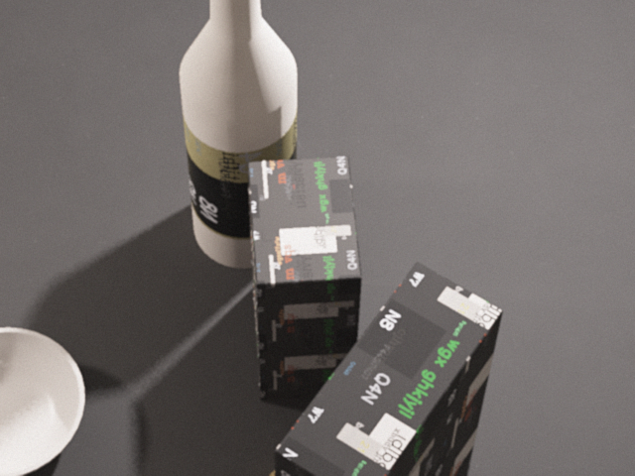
Need the camera-distance difference: the spot at pixel (244, 296) minus the spot at pixel (317, 233). Answer in inches. 6.4
is the spot at pixel (381, 122) behind the spot at pixel (288, 209) depth-wise yep
Depth of the spot at pixel (118, 471) from the viewer in inches? 45.5
What distance is there between the box at (303, 272) and the spot at pixel (625, 396) in inches? 11.0
What is the distance between the camera and the box at (303, 272) in inches? 41.4
What's the distance from my viewpoint to the spot at pixel (625, 396) in inches? 46.9
